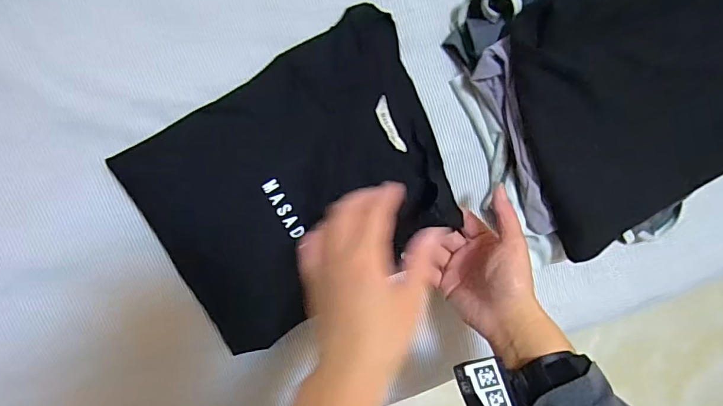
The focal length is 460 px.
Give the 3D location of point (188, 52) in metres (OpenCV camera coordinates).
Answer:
(-0.153, -0.133, 0.394)

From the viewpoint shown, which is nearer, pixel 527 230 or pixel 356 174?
pixel 356 174

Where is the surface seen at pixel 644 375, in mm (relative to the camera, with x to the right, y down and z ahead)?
(693, 427, 1215)

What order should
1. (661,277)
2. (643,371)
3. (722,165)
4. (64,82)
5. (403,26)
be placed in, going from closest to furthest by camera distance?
(64,82) → (403,26) → (722,165) → (661,277) → (643,371)

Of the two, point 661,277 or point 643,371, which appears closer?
point 661,277

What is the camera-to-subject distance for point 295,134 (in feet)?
1.291

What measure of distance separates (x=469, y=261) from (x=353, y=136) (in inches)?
6.33

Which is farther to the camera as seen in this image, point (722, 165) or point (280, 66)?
point (722, 165)

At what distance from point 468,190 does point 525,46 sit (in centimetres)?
14.0

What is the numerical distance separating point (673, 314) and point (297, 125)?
3.894 feet

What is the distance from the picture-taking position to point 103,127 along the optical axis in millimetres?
376

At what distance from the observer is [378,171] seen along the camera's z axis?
16.77 inches

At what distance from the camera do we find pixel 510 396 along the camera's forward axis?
0.355m

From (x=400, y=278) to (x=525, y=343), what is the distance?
137 mm

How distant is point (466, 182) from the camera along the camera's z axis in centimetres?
47.8

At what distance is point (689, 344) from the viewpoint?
47.80 inches

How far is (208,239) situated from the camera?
392mm

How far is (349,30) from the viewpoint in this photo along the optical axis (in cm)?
39.8

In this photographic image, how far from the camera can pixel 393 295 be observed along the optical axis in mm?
301

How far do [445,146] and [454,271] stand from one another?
12.0 cm

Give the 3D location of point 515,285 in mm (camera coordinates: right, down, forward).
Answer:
(124, 68, 391)

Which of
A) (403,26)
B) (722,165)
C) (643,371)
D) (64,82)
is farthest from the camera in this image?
(643,371)

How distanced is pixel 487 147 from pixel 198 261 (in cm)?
29.4
